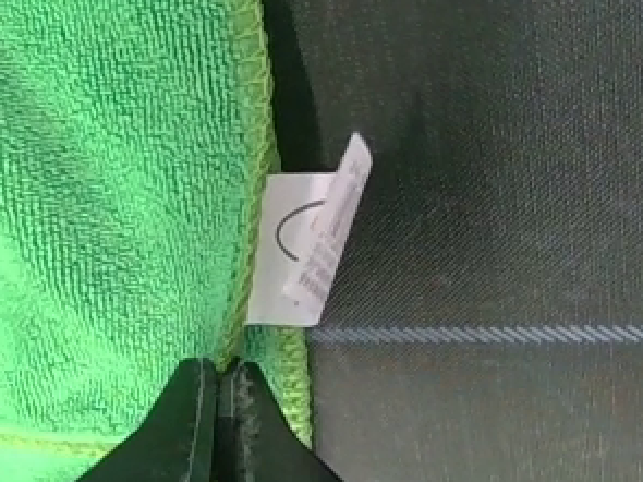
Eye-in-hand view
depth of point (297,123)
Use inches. ~5.3 inches.
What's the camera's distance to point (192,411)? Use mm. ~113 millimeters.
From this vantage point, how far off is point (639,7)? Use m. ~0.114 meters.
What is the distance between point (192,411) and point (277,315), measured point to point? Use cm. ~3.3 centimeters.
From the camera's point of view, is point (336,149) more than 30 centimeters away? No.
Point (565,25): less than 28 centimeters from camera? Yes.
